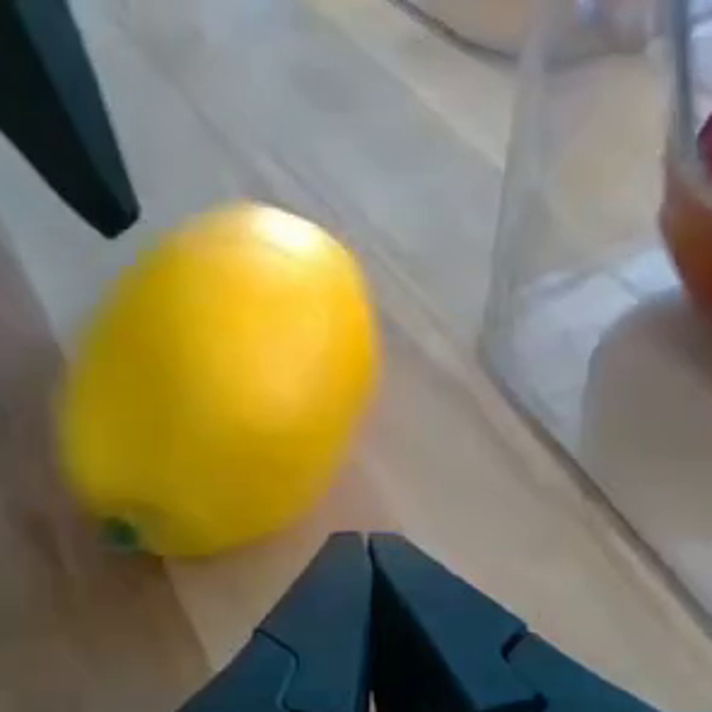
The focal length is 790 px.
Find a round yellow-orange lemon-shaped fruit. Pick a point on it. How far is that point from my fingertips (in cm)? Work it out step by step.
Where the fingertips would meet: at (377, 567), depth: about 10.9 cm
Round yellow-orange lemon-shaped fruit: at (223, 370), depth: about 11.8 cm
Forward = object depth - fingertip depth = 11.8 - 10.9 = 0.9 cm
Right of the fingertips: about -2.2 cm
Down from the fingertips: about -2.8 cm
Straight-line distance = sqrt(forward^2 + right^2 + down^2) = sqrt(0.9^2 + (-2.2)^2 + (-2.8)^2) = 3.7 cm
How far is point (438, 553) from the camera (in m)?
0.150
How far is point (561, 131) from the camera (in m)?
0.243
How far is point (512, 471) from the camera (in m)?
0.163
